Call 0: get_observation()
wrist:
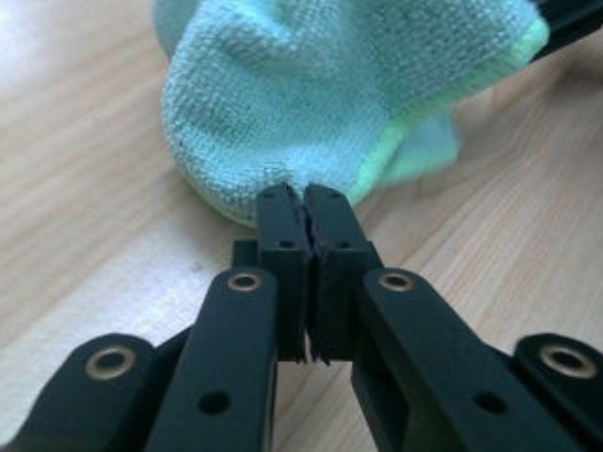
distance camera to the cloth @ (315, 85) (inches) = 4.2
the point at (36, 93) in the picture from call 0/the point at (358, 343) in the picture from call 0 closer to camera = point at (358, 343) in the picture from call 0
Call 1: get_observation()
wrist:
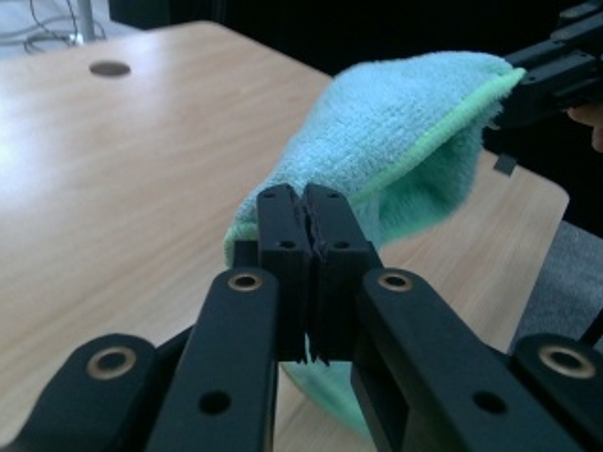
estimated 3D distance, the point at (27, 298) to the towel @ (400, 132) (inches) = 9.6
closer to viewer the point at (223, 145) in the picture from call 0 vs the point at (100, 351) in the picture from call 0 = point at (100, 351) in the picture from call 0
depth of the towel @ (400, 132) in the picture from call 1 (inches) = 5.3
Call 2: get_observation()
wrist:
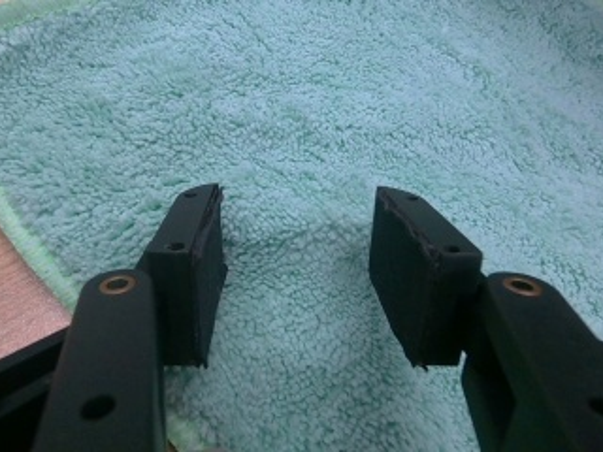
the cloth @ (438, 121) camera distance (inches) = 5.9
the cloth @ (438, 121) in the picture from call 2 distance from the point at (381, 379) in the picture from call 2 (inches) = 3.7
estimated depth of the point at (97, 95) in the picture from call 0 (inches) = 5.9
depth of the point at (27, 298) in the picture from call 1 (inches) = 9.6
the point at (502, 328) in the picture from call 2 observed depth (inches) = 2.6
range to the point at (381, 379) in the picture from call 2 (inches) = 3.8
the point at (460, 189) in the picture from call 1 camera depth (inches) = 7.1
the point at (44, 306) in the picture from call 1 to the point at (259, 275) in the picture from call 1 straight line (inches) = 9.1
